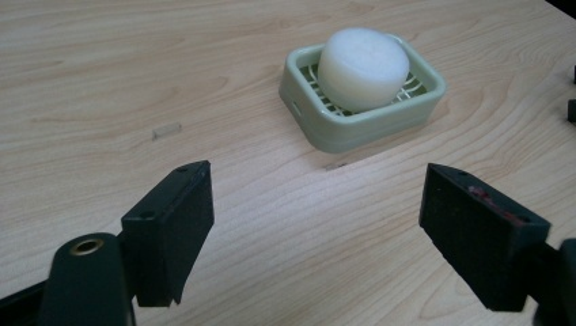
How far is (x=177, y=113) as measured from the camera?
0.737 feet

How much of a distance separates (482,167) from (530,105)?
119 millimetres

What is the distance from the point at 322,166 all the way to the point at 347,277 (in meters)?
0.079

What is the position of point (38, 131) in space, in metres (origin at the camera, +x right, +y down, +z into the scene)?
(-0.169, -0.022, 0.198)

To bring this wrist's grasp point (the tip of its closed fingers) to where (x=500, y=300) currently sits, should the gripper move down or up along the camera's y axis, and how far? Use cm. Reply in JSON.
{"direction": "down", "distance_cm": 2.5}

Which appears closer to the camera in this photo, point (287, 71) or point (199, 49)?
point (287, 71)

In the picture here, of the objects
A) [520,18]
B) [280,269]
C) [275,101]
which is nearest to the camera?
[280,269]

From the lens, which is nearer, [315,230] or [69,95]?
[315,230]

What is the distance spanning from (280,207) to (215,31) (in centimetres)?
19.2

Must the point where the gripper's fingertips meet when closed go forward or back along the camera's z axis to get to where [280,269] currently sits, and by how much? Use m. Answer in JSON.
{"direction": "forward", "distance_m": 0.060}

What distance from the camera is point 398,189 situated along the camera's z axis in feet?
0.711

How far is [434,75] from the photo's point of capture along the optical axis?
0.246 metres

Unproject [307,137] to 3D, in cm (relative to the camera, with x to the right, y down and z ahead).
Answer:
(1.5, -2.0, 22.9)

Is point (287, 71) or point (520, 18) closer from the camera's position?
point (287, 71)

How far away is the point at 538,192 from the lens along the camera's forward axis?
235mm

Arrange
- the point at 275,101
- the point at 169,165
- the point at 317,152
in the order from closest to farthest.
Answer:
1. the point at 169,165
2. the point at 317,152
3. the point at 275,101

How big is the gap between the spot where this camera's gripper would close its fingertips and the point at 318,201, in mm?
91

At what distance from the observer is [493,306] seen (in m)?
0.070

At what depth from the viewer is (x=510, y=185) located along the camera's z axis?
0.235 metres

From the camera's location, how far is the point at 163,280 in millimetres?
65

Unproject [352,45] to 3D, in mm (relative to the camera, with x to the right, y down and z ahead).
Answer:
(47, -85, 213)

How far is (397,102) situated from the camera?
221mm

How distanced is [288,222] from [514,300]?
0.437 feet

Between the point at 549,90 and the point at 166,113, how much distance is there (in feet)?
1.272

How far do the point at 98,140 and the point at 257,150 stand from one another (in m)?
0.109

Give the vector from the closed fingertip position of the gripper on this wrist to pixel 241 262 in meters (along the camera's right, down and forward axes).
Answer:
(-0.037, 0.051, 0.059)

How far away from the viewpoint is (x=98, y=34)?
258 millimetres
